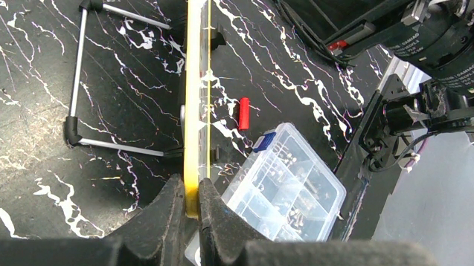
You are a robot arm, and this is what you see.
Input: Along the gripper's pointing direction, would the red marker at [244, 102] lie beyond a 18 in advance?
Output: no
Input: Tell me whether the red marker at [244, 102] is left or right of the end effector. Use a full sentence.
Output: In the photo, the red marker at [244, 102] is found to the right of the gripper.
